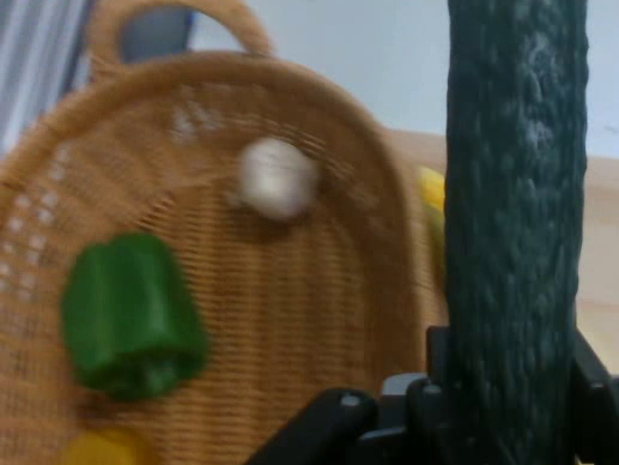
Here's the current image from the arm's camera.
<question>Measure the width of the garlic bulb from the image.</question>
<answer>My estimate is 4.8 cm.</answer>
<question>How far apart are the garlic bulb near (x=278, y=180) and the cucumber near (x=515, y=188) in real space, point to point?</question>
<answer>Approximately 29.2 cm.</answer>
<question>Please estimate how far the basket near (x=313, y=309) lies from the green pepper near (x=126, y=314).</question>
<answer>My estimate is 10.4 cm.</answer>
